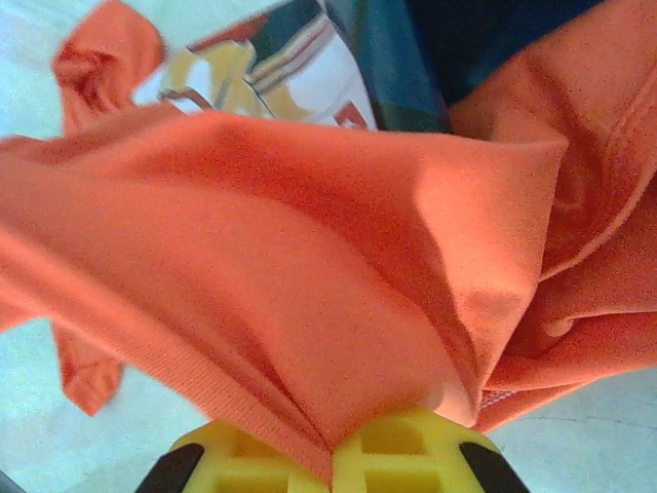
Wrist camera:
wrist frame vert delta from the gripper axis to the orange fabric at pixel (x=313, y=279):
1.1 inches up
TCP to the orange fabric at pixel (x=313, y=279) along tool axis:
0.3 inches
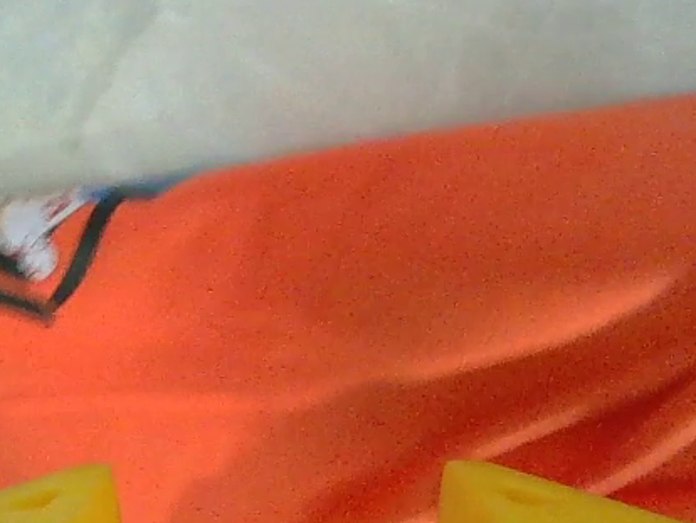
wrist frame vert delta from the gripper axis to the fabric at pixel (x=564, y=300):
0.7 inches up
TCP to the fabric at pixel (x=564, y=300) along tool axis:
0.9 inches
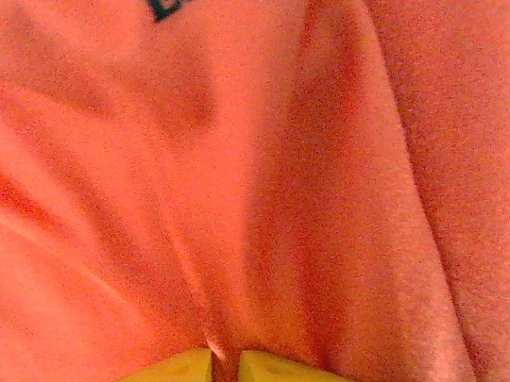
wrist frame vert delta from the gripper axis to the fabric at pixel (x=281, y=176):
1.9 inches up
